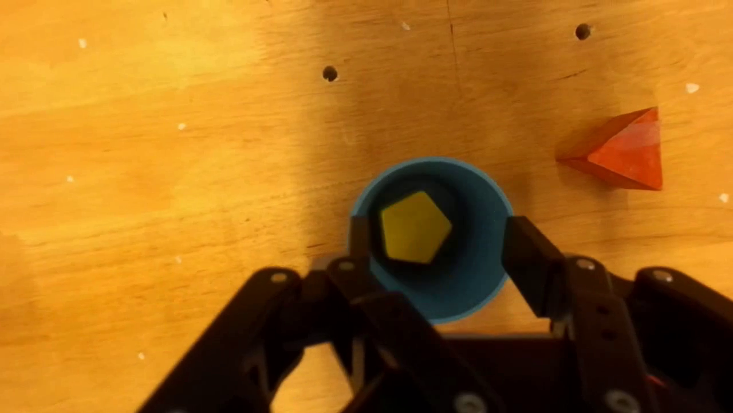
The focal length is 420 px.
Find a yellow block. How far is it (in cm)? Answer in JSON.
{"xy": [414, 228], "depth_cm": 23.7}
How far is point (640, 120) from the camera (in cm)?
23.0
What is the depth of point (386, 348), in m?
0.083
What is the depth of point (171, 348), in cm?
30.2
